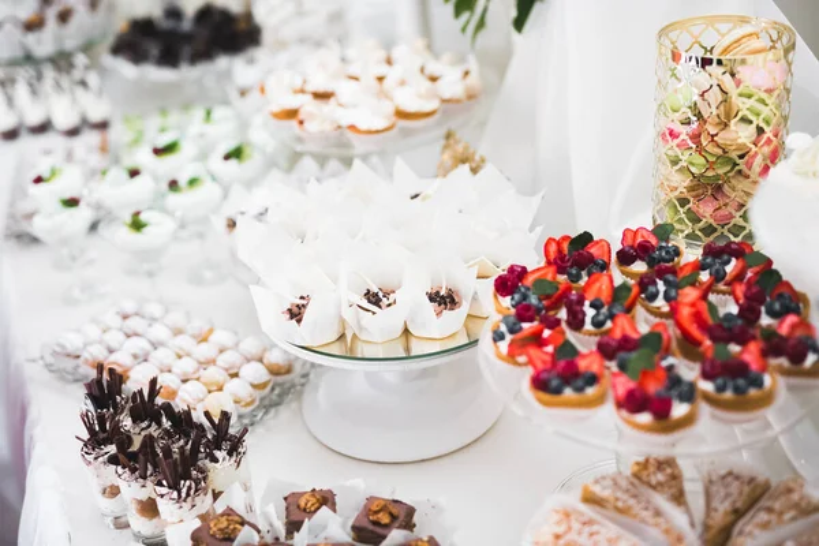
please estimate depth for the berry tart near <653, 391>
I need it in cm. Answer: The camera is 112.8 centimeters from the berry tart near <653, 391>.
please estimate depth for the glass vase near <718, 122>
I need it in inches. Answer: It's about 52.7 inches away.
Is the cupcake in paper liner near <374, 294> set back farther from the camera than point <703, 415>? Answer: Yes
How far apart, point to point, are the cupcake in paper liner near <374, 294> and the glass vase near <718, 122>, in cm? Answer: Looks like 37.5 centimeters.
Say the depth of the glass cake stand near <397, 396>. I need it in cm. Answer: I'd estimate 147.4 centimeters.
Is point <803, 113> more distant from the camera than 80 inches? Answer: No
